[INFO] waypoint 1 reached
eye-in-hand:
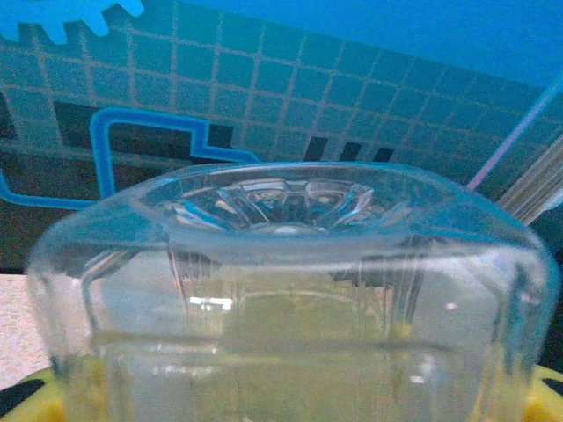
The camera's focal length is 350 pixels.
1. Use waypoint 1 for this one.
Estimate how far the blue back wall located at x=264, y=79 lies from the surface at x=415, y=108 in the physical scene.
Between the surface at x=415, y=108 and the blue back wall located at x=264, y=79, the distance is 6.7 inches.
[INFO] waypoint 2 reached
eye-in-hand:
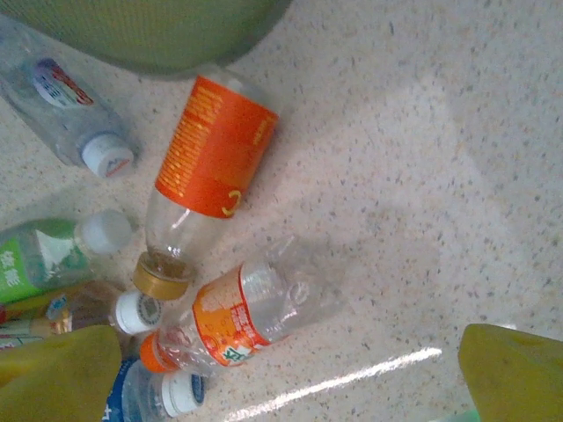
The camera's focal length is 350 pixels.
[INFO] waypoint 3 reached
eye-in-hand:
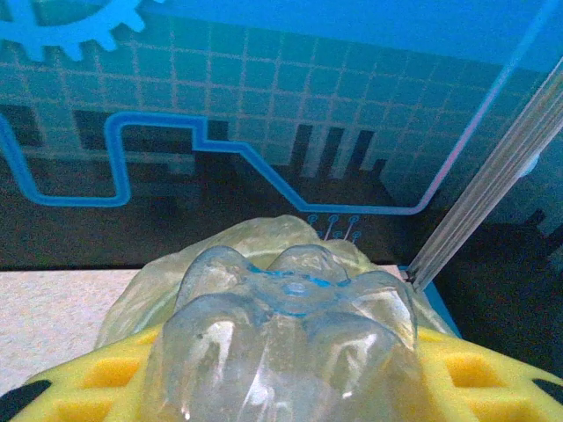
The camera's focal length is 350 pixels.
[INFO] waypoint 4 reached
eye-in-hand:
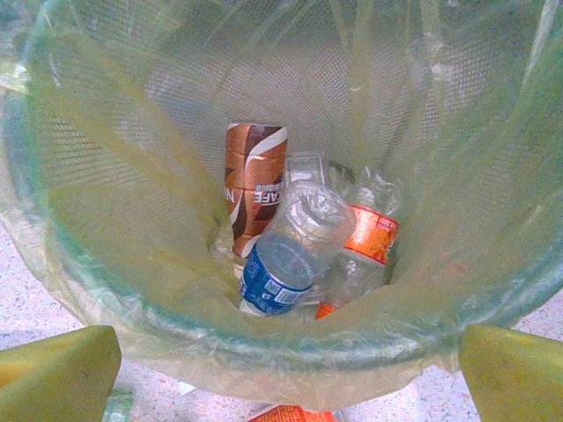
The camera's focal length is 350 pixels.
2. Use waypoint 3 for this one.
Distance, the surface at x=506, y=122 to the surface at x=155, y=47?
The surface at x=506, y=122 and the surface at x=155, y=47 are 18.2 inches apart.
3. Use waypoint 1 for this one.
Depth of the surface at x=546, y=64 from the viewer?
The camera is separated from the surface at x=546, y=64 by 13.9 inches.
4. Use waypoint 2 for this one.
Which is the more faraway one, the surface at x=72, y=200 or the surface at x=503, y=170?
In terms of distance to the camera, between the surface at x=72, y=200 and the surface at x=503, y=170 the larger belongs to the surface at x=72, y=200.
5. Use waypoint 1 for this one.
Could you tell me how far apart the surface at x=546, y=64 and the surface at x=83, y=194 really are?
Straight-line distance, the surface at x=546, y=64 to the surface at x=83, y=194: 21.0 inches.
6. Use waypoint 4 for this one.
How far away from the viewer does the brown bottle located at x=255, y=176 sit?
The camera is separated from the brown bottle located at x=255, y=176 by 12.8 inches.
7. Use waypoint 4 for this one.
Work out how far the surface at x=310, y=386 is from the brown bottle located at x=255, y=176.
In the real scene, the surface at x=310, y=386 and the brown bottle located at x=255, y=176 are separated by 9.7 inches, point to point.
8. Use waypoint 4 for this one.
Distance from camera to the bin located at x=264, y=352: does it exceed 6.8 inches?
no
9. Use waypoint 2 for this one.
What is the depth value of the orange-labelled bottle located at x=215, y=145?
Looking through the camera, the orange-labelled bottle located at x=215, y=145 is about 8.0 inches away.
